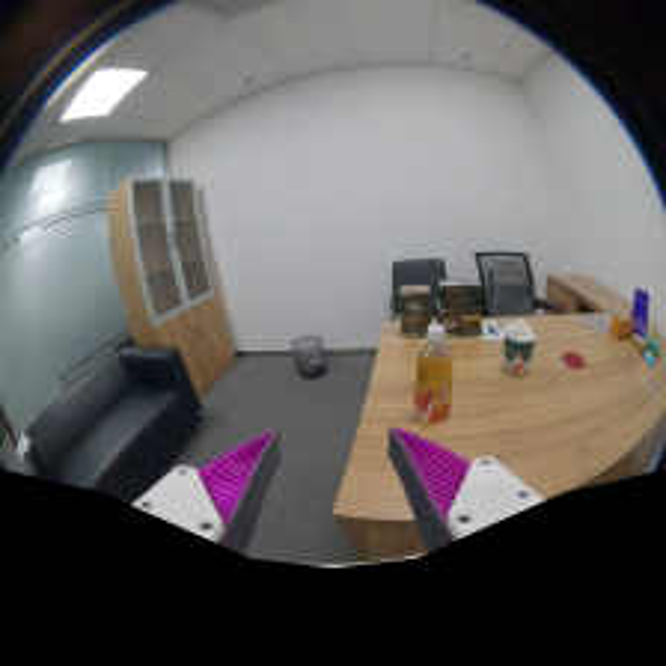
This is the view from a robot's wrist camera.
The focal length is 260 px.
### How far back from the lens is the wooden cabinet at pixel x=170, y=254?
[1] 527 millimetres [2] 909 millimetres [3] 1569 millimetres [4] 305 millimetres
3

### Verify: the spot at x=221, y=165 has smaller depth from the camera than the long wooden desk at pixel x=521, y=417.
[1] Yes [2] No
2

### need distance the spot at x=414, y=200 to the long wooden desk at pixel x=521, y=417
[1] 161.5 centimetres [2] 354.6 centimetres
1

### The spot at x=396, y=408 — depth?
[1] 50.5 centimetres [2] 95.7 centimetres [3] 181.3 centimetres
1

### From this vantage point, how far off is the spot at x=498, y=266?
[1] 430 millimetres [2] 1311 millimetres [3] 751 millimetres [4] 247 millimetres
2

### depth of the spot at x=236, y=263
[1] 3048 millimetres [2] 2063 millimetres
2

